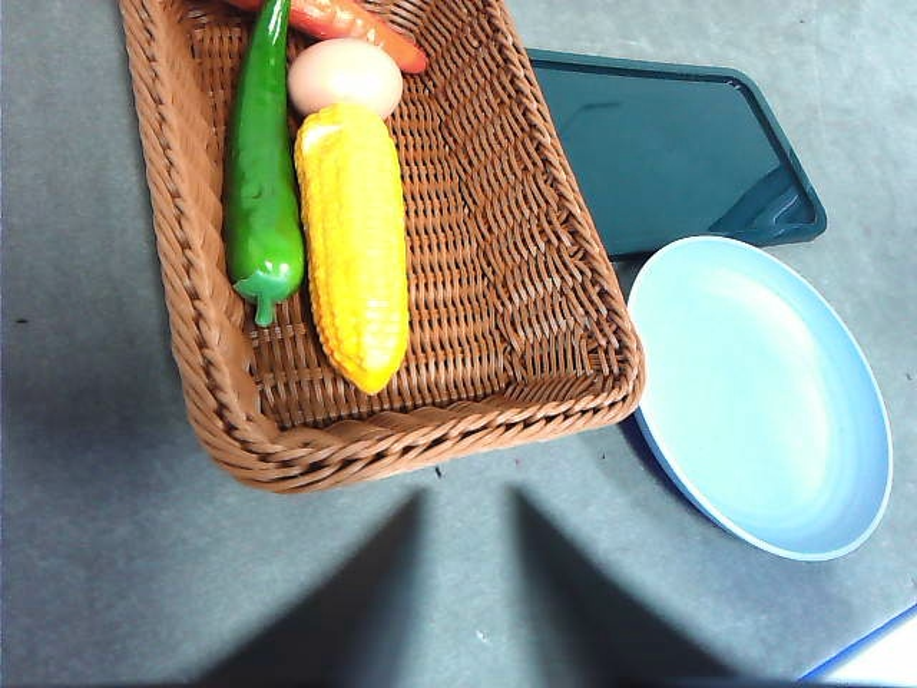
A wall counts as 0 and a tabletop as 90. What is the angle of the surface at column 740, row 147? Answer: 90 deg
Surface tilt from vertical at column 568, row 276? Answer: 35 deg
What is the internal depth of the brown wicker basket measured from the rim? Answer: 2.2 in
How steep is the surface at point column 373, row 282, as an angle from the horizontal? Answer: 9 deg
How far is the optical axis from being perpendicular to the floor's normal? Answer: 56 deg
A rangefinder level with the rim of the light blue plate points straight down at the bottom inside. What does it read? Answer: 1.1 in
